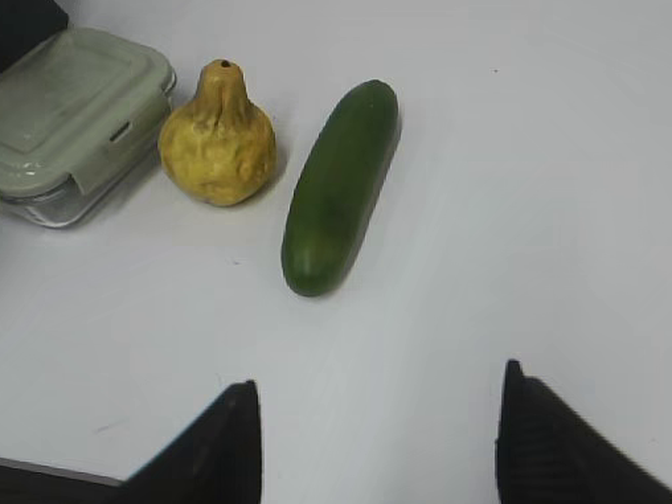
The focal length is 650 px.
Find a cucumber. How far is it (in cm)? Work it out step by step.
Location: (344, 171)
Edges: (301, 174), (375, 200)
Apparent size = √((375 − 301)² + (200 − 174)²) = 78 px
Physical size ≈ 5.2 cm
Distance from the camera = focal length × physical size / apparent size = 650 × 5.2 / 78 = 43.3 cm
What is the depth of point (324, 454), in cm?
34.2
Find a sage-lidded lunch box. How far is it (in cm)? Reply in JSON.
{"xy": [56, 130], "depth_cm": 39.4}
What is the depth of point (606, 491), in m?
0.081
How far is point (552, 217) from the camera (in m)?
0.432
